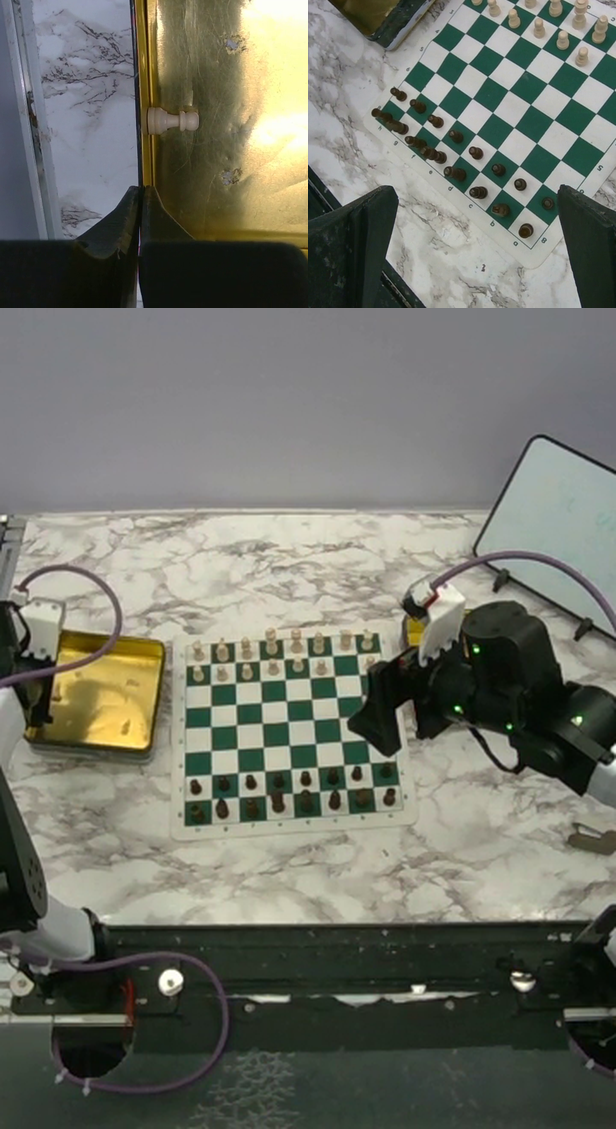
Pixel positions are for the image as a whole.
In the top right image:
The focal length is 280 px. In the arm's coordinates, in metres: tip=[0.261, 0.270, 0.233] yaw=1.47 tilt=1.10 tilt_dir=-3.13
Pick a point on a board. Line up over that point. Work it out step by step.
Board: at (532, 122)
Where the gripper would land: (521, 205)
Error right in the picture: about 0.020 m
Error up in the picture: about 0.108 m
Picture right, in the arm's axes = (cos(yaw), sin(yaw)) = (cos(1.47), sin(1.47)) = (0.101, 0.995)
Picture up, in the arm's axes = (-sin(yaw), cos(yaw)) = (-0.995, 0.101)
Move = error right * picture right + error up * picture up = 0.020 * (0.101, 0.995) + 0.108 * (-0.995, 0.101) = (-0.105, 0.031) m
New position = tip + move = (0.261, 0.270) + (-0.105, 0.031) = (0.156, 0.301) m
Distance to move = sqrt((-0.105)^2 + 0.031^2) = 0.109 m
Lined up before the move (within 0.02 m)? 0.109 >= 0.02, so no
